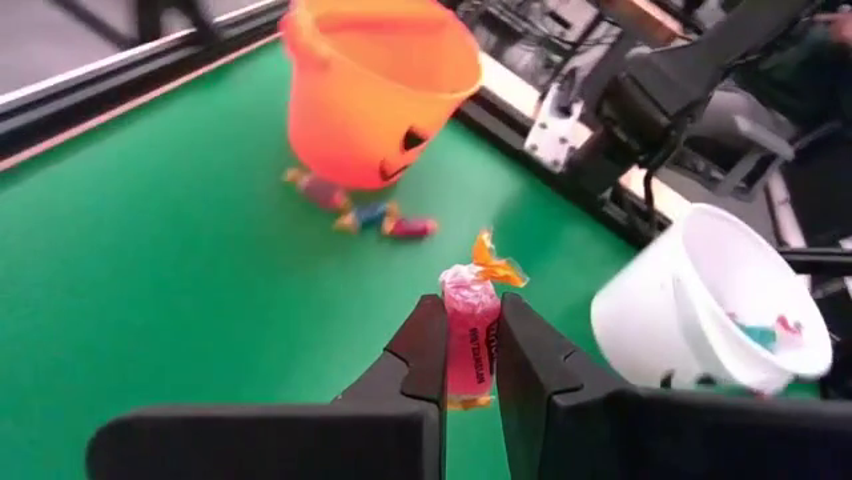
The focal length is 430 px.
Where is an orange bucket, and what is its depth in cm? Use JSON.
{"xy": [382, 52], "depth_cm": 39.2}
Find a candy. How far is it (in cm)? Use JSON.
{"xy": [321, 191], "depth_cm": 34.0}
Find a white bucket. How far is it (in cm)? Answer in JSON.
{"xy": [716, 247], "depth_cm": 37.4}
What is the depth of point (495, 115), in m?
0.514
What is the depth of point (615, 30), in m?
1.265
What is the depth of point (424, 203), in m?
0.391
